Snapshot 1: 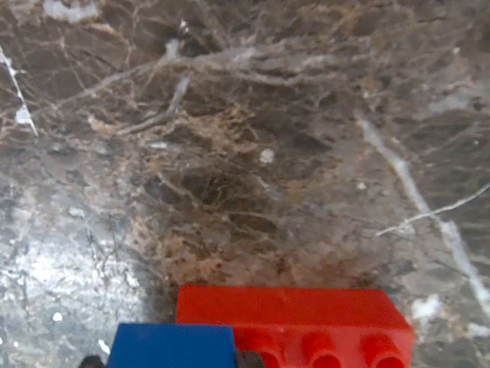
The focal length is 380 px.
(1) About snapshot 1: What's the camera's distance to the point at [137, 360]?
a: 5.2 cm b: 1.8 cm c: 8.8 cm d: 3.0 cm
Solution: c
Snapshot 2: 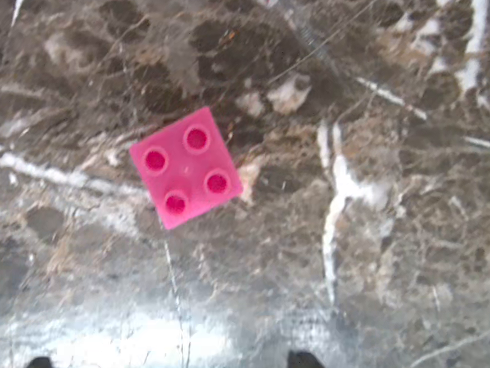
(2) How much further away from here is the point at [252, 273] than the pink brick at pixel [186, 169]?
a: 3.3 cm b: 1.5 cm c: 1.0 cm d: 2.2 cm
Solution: a
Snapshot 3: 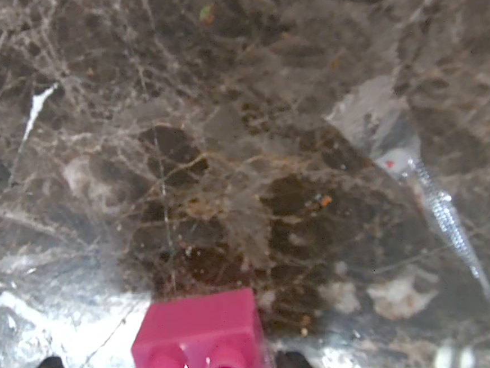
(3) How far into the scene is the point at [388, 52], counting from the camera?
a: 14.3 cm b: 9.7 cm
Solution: b
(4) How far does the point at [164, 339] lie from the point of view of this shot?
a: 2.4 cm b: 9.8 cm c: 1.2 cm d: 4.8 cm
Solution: b
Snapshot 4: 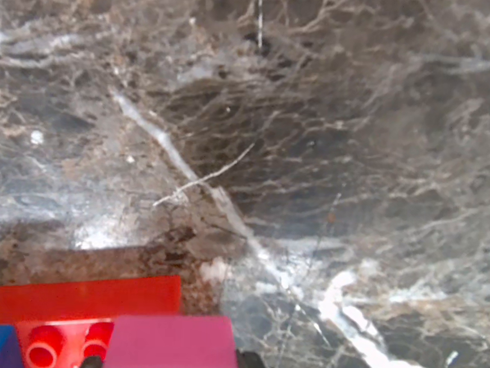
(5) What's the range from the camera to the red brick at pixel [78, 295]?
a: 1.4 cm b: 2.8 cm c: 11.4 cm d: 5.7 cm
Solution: c
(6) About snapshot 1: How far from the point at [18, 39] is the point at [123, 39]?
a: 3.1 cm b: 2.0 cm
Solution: a
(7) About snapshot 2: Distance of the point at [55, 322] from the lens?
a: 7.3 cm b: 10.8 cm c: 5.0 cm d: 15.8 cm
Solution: d
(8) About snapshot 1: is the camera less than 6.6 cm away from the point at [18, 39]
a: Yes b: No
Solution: b
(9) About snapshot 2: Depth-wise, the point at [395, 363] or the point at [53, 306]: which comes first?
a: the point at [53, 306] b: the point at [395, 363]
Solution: a
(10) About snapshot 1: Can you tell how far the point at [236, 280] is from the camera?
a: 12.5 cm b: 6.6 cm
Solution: a
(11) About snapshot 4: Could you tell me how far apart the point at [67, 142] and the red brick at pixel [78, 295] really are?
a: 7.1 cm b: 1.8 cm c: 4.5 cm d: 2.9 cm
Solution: c
